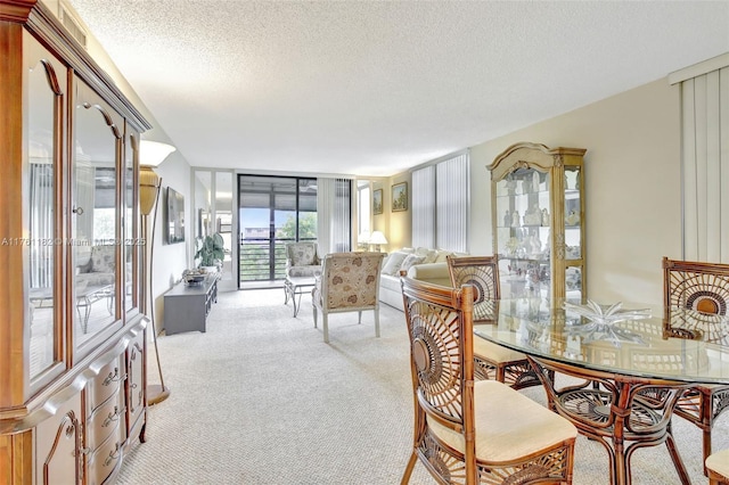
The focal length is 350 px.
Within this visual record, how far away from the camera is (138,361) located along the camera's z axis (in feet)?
6.31

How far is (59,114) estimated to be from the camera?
1143mm

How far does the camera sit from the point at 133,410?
1.85 meters

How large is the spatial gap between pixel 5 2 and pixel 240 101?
261cm

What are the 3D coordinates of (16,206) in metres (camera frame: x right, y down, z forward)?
(-0.92, -0.10, 0.94)

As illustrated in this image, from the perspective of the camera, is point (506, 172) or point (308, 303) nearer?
point (506, 172)

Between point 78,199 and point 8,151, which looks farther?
point 78,199

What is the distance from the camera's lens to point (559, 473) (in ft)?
4.07

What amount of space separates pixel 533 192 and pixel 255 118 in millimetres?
3148

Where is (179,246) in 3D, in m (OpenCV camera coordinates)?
(-2.91, 0.06, 5.54)

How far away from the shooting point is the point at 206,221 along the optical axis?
7191 mm

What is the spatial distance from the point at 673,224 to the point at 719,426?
4.84 ft

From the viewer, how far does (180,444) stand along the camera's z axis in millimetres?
1979

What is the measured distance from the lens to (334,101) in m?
3.37

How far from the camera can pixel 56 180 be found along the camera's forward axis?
1128 millimetres

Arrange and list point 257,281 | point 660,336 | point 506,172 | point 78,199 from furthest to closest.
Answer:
point 257,281, point 506,172, point 660,336, point 78,199

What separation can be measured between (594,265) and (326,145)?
3688 millimetres

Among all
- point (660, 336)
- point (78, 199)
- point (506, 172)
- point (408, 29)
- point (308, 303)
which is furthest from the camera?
point (308, 303)

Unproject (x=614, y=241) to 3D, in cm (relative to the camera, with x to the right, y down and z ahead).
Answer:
(234, -1, 330)

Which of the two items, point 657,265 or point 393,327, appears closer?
point 657,265

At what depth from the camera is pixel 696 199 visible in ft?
8.81

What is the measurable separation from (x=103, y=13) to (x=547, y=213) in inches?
151

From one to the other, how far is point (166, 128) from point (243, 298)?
3.21m
